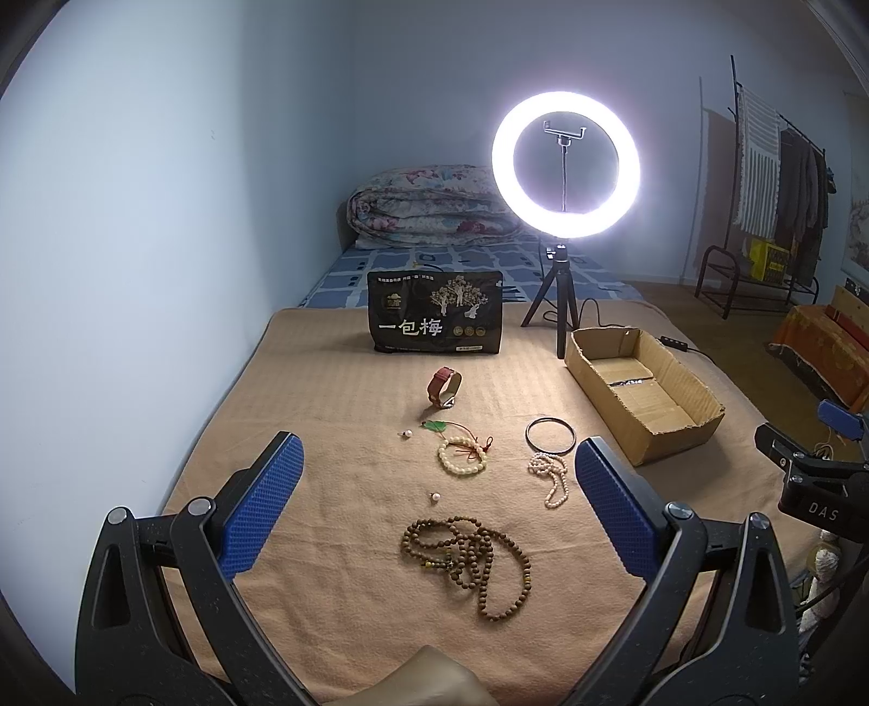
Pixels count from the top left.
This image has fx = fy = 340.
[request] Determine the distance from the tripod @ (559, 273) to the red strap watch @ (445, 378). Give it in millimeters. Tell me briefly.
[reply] It comes to 305 millimeters.
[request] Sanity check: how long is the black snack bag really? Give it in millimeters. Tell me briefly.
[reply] My estimate is 236 millimeters.
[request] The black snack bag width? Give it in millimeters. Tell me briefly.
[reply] Approximately 143 millimeters.
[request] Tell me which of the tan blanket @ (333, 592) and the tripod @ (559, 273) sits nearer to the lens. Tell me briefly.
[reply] It looks like the tan blanket is nearer.
